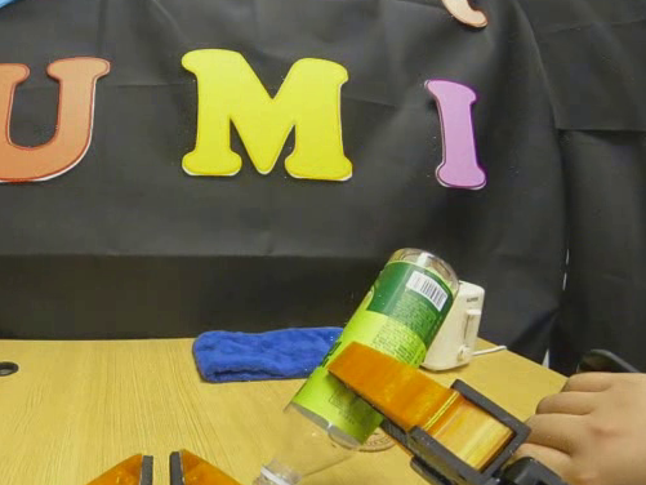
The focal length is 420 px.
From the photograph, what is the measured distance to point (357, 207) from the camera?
81.8 centimetres

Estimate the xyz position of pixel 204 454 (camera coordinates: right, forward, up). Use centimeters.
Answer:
(-10.7, 36.6, -25.1)

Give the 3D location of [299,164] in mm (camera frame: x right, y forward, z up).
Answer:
(-36, 767, 164)

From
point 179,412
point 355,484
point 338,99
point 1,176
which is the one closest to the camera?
point 355,484

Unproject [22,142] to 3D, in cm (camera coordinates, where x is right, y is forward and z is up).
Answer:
(-49.8, 56.3, 22.3)

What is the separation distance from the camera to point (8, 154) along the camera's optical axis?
55.1 centimetres

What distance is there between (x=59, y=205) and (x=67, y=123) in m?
0.18

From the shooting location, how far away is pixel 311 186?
77.8 cm

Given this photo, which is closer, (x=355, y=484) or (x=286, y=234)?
(x=355, y=484)

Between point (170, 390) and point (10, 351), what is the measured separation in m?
0.31

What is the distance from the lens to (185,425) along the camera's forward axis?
1.375ft

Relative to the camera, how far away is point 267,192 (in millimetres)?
743

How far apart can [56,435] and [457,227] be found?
90.0cm

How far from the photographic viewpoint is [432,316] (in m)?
0.25

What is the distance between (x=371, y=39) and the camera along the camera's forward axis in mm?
851

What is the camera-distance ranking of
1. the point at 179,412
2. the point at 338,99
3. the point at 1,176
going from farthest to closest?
1. the point at 338,99
2. the point at 1,176
3. the point at 179,412

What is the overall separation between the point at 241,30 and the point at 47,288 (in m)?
0.68

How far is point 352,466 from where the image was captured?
382mm

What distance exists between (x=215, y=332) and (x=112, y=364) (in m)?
0.19

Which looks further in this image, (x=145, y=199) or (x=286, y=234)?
(x=286, y=234)

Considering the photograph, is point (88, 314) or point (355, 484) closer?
point (355, 484)

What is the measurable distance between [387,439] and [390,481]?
79 mm

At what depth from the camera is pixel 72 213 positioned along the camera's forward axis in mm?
601
